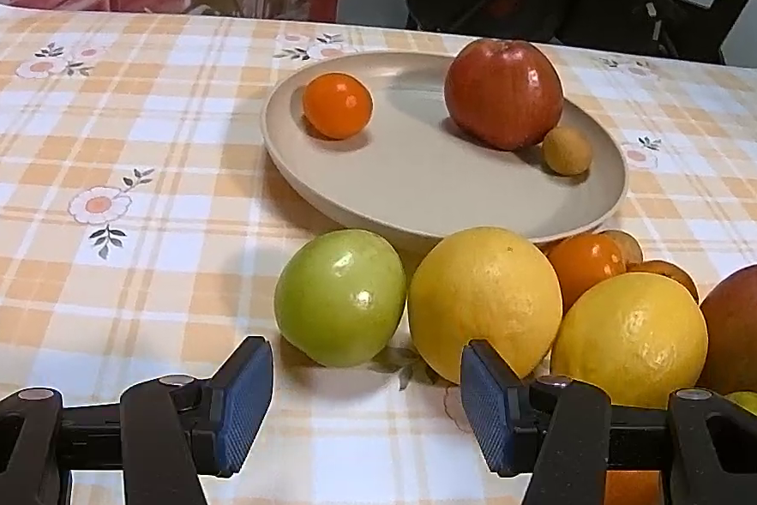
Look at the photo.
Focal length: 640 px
[request] The red apple at column 502, row 90 width, in centimeters? Just the number.
[reply] 6.8
[request] Judging from the image, how far is the plate at column 411, row 179 from the red apple at column 502, row 90, in centimeters? Just the number.
[reply] 7.2
[request] Can I get the width of the green apple at column 340, row 291, in centimeters? Just the number.
[reply] 4.3
[request] In this image, which is closer: the green apple at column 340, row 291 or the small brown fruit at column 564, row 148?
[reply] green apple
